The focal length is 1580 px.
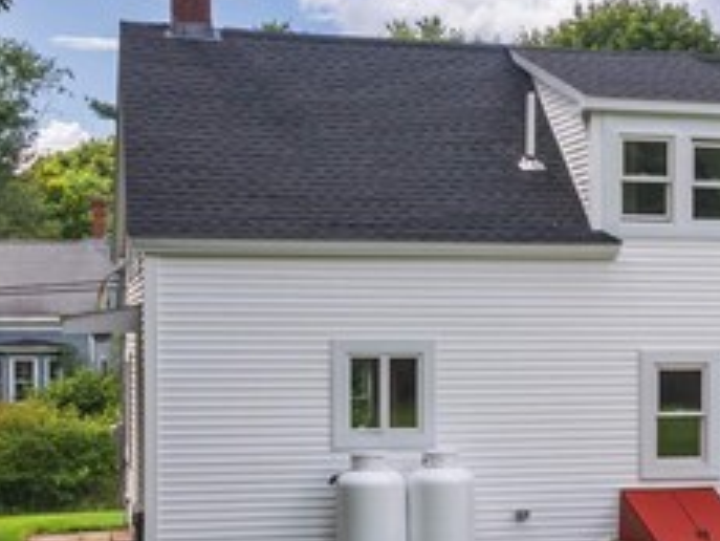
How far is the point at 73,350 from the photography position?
4514 cm

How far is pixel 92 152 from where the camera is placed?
232 ft

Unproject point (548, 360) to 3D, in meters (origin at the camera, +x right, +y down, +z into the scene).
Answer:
(2.04, 0.97, 17.10)

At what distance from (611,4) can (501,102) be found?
2854 centimetres

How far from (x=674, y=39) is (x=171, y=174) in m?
30.8

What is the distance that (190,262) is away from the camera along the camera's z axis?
1633 centimetres

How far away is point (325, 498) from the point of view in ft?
54.3

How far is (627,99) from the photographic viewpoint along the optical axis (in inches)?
684

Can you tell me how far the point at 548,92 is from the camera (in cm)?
1890

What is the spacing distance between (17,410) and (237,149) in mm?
11140

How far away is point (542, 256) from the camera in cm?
1710

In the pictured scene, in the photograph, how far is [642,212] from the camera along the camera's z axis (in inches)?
693

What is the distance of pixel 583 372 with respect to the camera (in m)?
17.2

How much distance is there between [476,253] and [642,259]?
195cm

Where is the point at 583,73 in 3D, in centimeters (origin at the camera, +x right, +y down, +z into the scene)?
(262, -232, 1855)

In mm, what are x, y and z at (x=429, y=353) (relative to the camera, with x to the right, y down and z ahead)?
(735, 881, 16844)

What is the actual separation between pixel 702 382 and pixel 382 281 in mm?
3826

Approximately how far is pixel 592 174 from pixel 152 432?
5486 mm
